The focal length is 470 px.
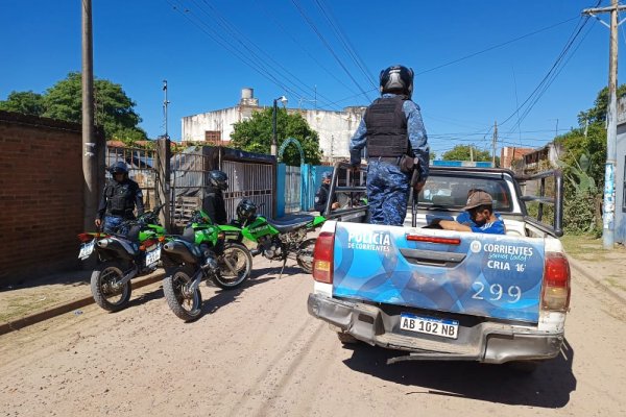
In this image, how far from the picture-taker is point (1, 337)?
466 cm

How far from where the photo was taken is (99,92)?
42875mm

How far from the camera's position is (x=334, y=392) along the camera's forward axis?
3.59m

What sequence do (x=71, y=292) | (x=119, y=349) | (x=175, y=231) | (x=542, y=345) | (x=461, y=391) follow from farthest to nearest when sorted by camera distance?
(x=175, y=231), (x=71, y=292), (x=119, y=349), (x=461, y=391), (x=542, y=345)

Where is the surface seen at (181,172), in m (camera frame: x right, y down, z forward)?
(-3.19, -0.87, 11.28)

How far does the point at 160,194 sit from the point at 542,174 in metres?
7.27

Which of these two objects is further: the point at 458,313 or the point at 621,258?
the point at 621,258

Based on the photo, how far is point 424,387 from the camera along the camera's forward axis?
3744 mm

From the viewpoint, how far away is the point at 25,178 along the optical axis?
6621 millimetres

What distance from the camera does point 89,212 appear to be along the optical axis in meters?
7.14

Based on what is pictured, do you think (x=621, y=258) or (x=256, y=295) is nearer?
(x=256, y=295)

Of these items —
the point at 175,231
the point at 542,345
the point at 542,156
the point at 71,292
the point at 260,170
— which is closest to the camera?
the point at 542,345

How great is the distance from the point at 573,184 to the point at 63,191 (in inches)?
551

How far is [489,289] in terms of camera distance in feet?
10.5

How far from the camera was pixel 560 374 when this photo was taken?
4.05 metres

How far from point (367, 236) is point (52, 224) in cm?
568

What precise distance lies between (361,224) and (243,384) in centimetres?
157

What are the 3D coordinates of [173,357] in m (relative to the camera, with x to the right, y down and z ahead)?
(-1.26, 1.35, 4.22)

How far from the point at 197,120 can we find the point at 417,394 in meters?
46.6

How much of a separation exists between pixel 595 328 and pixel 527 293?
3108 mm

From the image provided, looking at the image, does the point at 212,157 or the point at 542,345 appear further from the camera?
the point at 212,157

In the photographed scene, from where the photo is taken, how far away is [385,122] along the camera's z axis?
4410 mm

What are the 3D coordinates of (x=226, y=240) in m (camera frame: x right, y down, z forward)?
(-1.32, 0.49, 7.17)
